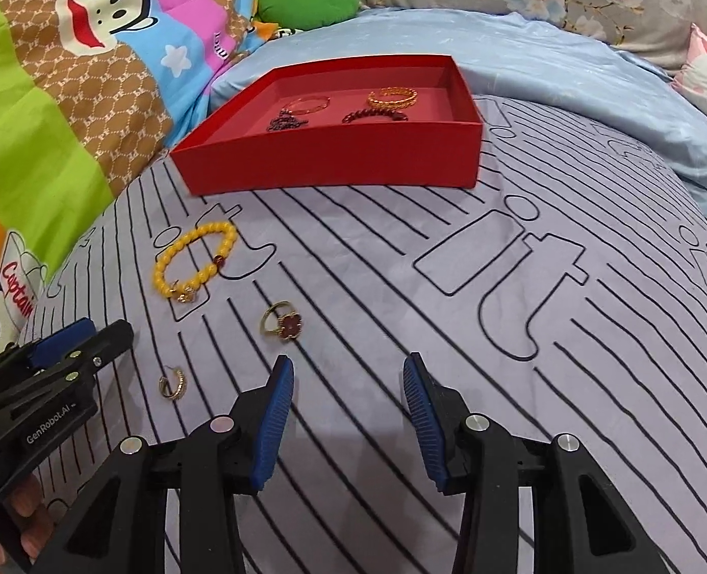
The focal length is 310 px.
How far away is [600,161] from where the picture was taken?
0.710 ft

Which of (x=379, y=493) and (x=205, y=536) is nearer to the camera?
(x=205, y=536)

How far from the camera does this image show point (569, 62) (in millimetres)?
369

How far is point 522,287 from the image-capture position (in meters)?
0.151

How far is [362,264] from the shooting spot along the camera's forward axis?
0.175 metres

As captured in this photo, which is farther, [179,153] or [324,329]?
[179,153]

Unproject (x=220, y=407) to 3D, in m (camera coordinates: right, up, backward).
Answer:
(-0.064, -0.058, -0.135)

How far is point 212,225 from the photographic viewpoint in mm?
213

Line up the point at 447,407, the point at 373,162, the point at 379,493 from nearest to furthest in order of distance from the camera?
the point at 447,407 → the point at 379,493 → the point at 373,162

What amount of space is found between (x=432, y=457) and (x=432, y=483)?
0.044 metres

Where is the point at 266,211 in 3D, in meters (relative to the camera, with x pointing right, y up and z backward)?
(-0.063, 0.054, -0.217)

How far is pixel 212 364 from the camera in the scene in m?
0.150

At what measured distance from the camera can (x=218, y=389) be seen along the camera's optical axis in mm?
141

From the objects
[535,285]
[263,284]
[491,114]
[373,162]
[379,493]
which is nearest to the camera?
[379,493]

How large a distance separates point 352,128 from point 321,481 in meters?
0.193

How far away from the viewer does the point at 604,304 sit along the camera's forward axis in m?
0.134

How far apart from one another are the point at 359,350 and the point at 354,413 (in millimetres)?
30

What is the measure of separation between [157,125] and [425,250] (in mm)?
417

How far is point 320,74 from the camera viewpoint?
35.2cm

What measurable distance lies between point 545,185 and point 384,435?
0.680 ft

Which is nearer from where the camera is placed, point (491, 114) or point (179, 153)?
point (179, 153)

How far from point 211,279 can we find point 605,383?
229mm

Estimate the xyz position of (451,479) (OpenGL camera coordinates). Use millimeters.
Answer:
(24, -46, -63)
